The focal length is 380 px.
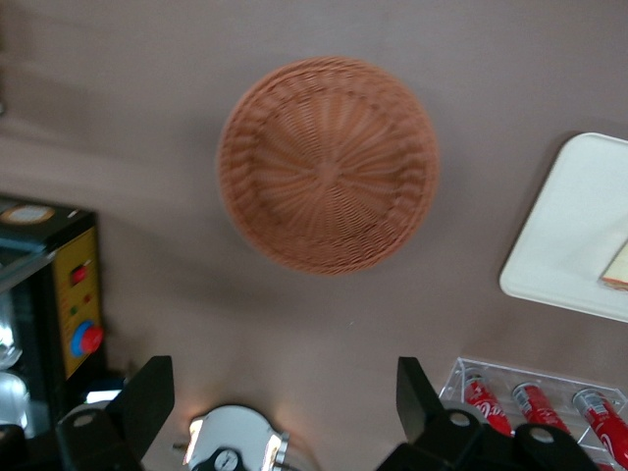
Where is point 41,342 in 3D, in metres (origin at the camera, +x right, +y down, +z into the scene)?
(-0.396, 0.147, 0.544)

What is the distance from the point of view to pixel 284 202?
568 millimetres

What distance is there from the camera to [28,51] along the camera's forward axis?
51.7 centimetres

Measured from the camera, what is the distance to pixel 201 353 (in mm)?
705

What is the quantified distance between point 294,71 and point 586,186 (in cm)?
44.3

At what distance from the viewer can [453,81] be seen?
19.83 inches

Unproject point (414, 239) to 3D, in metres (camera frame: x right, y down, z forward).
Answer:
(0.153, -0.001, 0.595)

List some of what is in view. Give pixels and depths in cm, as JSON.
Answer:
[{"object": "basket", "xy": [328, 178], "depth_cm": 55.3}, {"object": "tray", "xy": [569, 236], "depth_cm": 57.6}]

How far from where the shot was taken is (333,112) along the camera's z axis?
0.516 meters

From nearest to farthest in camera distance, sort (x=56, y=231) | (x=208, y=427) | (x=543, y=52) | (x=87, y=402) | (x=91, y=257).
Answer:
(x=543, y=52), (x=56, y=231), (x=91, y=257), (x=87, y=402), (x=208, y=427)

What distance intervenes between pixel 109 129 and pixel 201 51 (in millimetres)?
180

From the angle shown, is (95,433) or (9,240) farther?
(9,240)

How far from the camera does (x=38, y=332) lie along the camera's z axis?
0.536m

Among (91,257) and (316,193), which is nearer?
(316,193)

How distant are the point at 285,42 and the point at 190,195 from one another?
26.0cm

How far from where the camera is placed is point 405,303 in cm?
64.1

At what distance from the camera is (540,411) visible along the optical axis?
640mm

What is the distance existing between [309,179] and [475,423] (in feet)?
1.561
